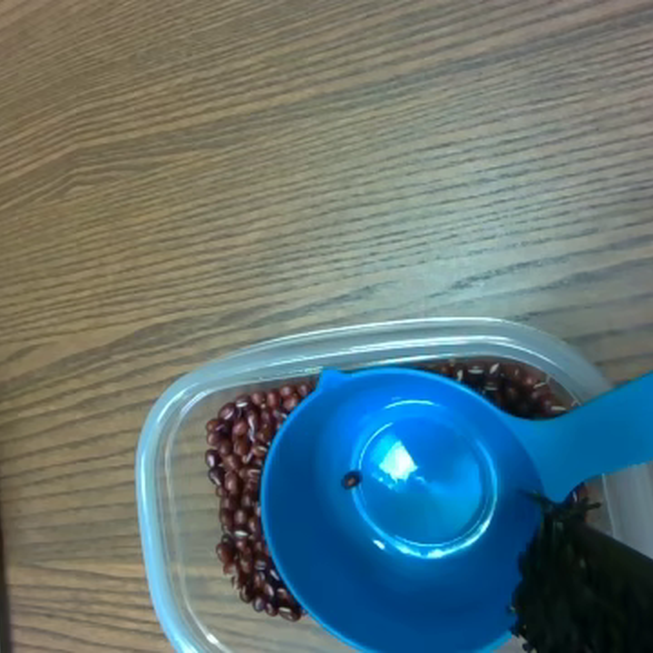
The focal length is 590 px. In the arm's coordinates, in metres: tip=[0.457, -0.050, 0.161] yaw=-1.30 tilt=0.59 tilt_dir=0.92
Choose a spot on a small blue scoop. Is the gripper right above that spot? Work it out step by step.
Small blue scoop: pixel (405, 474)
Going straight down, the gripper lands at: (371, 435)
Offset right in the image ≈ 0.011 m
Offset up in the image ≈ -0.012 m
Image right, in the arm's axes = (cos(yaw), sin(yaw)) = (cos(-1.30), sin(-1.30)) = (0.267, -0.964)
Image up, in the arm's axes = (-sin(yaw), cos(yaw)) = (0.964, 0.267)
Move = offset right * image right + offset up * image up = 0.011 * (0.267, -0.964) + (-0.012) * (0.964, 0.267) = (-0.009, -0.014) m
Target = tip + move = (0.457, -0.050) + (-0.009, -0.014) = (0.448, -0.064) m
Distance to move = sqrt((-0.009)^2 + (-0.014)^2) = 0.017 m
Lined up (within 0.02 m)? 0.017 < 0.02, so yes
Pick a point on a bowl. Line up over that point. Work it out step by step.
Bowl: pixel (289, 354)
Going straight down, the gripper lands at: (371, 435)
Offset right in the image ≈ -0.024 m
Offset up in the image ≈ 0.027 m
Image right, in the arm's axes = (cos(yaw), sin(yaw)) = (cos(-1.30), sin(-1.30)) = (0.267, -0.964)
Image up, in the arm's axes = (-sin(yaw), cos(yaw)) = (0.964, 0.267)
Move = offset right * image right + offset up * image up = -0.024 * (0.267, -0.964) + 0.027 * (0.964, 0.267) = (0.020, 0.030) m
Target = tip + move = (0.457, -0.050) + (0.020, 0.030) = (0.477, -0.020) m
Distance to move = sqrt(0.020^2 + 0.030^2) = 0.036 m
Lined up before the move (within 0.02 m)? 0.036 >= 0.02, so no
